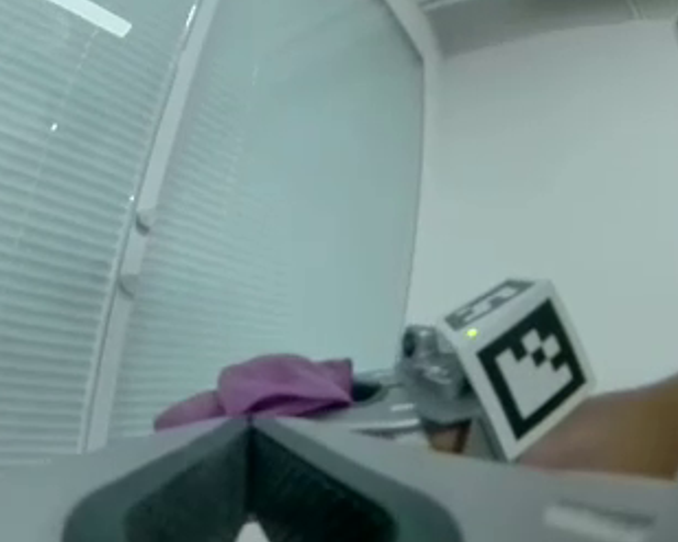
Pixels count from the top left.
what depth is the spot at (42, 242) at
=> ~0.353 m.
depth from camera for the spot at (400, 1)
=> ~1.410 m.
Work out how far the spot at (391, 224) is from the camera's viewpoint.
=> ~1.262 m.
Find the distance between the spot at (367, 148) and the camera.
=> ~1.101 m.
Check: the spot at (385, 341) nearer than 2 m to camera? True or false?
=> True.
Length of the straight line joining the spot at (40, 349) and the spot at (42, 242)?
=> ~0.170 m.
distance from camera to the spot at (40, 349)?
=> ~0.355 m.
